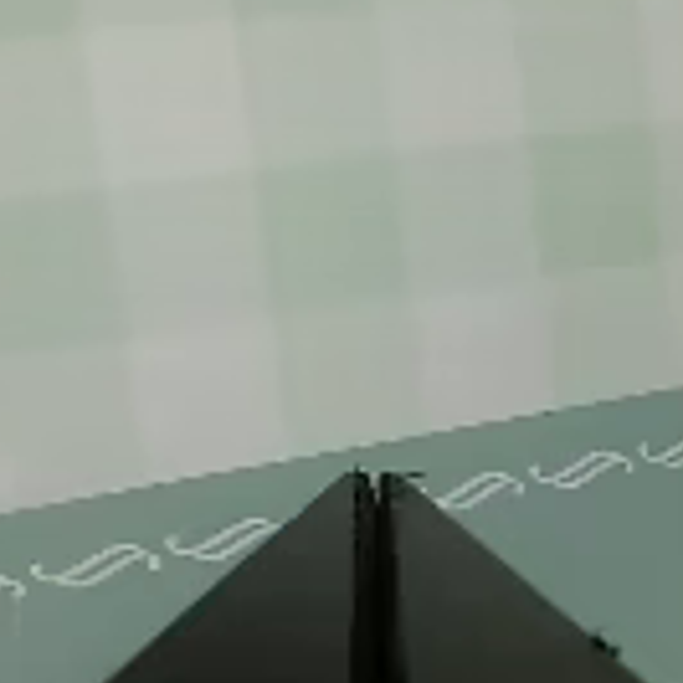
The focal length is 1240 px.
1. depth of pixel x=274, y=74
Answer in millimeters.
Close to 327 millimeters.
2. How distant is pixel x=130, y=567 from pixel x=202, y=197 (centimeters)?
Roughly 9.9 centimeters in a straight line.
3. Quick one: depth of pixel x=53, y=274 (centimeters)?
Its depth is about 31.7 centimeters.
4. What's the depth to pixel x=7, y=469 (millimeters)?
Maybe 318 millimeters.
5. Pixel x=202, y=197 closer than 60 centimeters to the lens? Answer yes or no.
yes
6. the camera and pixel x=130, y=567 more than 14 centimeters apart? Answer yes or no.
yes
